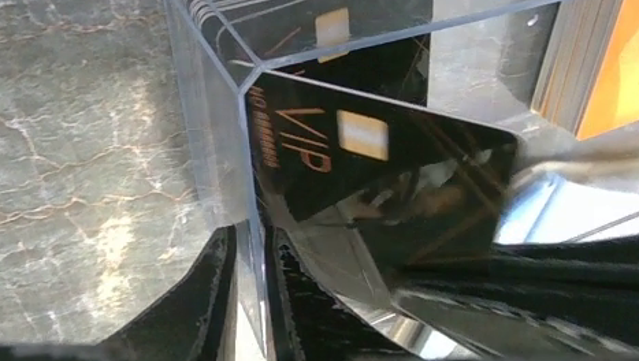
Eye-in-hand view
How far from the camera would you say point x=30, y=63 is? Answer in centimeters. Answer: It's about 14.6 cm away.
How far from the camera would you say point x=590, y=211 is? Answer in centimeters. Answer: It's about 30.4 cm away.
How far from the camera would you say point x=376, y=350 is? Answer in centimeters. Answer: It's about 7.8 cm away.
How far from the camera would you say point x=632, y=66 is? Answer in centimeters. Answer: It's about 21.5 cm away.
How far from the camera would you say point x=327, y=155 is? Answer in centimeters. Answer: It's about 13.9 cm away.
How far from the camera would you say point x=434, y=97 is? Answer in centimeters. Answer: It's about 22.1 cm away.
